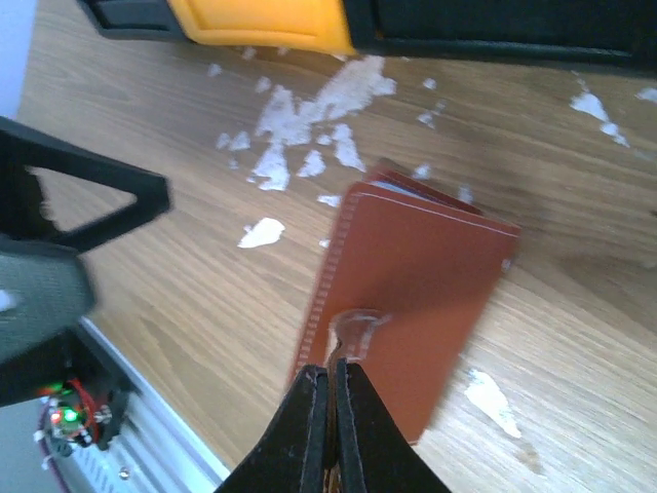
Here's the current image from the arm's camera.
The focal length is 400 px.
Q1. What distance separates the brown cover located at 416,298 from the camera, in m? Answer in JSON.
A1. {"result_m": 0.145}

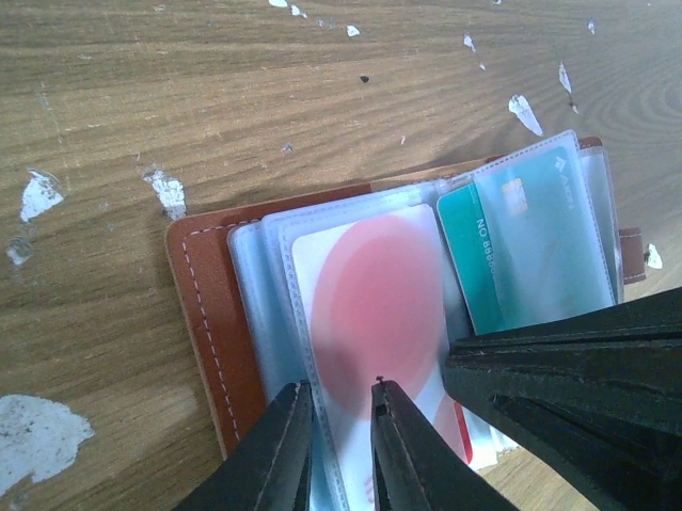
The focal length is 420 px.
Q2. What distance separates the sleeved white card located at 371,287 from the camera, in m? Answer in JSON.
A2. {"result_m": 0.109}

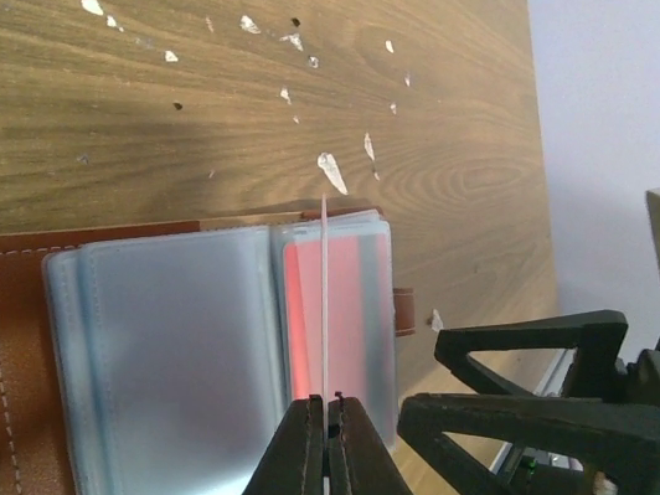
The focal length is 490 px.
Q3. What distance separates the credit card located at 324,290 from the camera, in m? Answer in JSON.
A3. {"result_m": 0.158}

